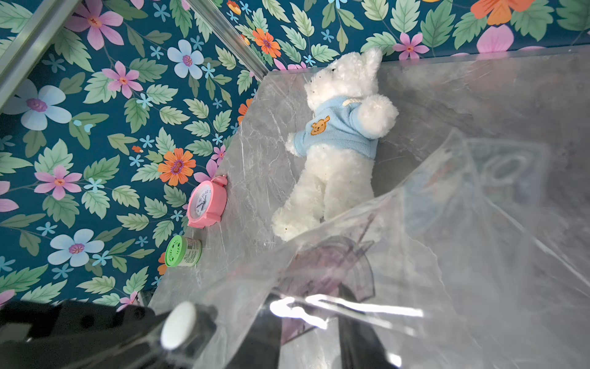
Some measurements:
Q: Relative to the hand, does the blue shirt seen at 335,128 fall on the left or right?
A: Right.
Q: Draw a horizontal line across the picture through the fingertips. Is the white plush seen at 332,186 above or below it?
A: In the picture, the white plush seen at 332,186 is above the fingertips.
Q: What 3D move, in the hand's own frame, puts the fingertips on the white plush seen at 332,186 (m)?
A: The gripper should go 0.04 m right, 0.05 m down and 0.19 m forward.
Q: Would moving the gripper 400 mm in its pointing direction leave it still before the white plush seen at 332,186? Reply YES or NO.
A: NO
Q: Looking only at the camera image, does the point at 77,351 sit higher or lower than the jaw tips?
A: In the camera image, the point at 77,351 appears lower than the jaw tips.
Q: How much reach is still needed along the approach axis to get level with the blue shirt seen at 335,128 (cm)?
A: 23 cm ahead.
